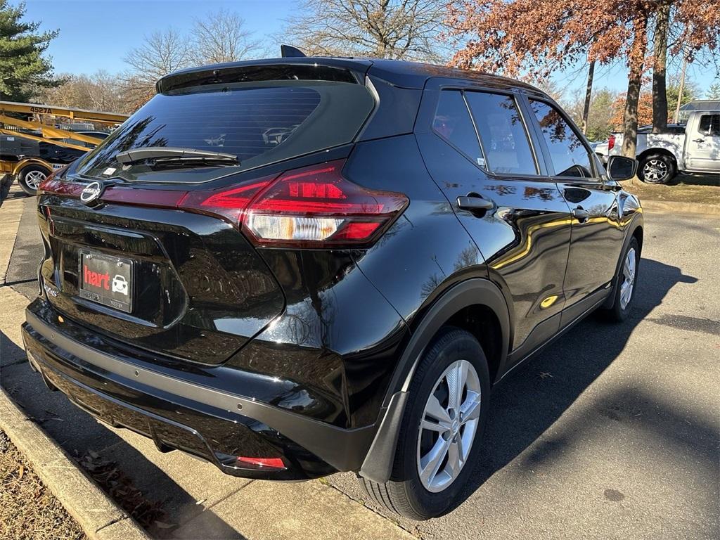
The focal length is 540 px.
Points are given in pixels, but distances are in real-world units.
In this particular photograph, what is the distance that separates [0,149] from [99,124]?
436 cm

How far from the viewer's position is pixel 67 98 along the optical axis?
5053cm

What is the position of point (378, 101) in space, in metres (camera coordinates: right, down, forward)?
(0.07, -0.61, 1.97)

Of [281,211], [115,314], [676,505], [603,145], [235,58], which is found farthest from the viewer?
[235,58]

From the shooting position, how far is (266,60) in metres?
2.21

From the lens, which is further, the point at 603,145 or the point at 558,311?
the point at 603,145

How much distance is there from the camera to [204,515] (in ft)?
7.42

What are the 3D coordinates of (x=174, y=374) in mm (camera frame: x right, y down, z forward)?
(-608, 343, 1771)

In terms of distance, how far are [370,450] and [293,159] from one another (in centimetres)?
99

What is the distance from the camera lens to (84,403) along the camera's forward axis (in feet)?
6.77

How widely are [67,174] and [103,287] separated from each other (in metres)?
0.63

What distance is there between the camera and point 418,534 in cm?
216

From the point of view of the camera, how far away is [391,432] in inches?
71.7

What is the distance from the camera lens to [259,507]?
7.56ft

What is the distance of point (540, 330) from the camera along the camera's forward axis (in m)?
2.92

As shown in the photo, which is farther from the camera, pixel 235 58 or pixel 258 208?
pixel 235 58

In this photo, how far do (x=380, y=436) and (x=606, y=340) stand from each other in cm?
307

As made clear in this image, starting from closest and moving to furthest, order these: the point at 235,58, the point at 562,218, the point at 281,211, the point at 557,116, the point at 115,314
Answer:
the point at 281,211 < the point at 115,314 < the point at 562,218 < the point at 557,116 < the point at 235,58

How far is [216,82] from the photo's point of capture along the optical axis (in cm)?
231

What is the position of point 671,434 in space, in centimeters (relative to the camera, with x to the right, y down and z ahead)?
(167, 88, 290)

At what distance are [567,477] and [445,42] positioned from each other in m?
16.7

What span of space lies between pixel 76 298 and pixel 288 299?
103 cm

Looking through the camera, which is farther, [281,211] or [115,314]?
[115,314]
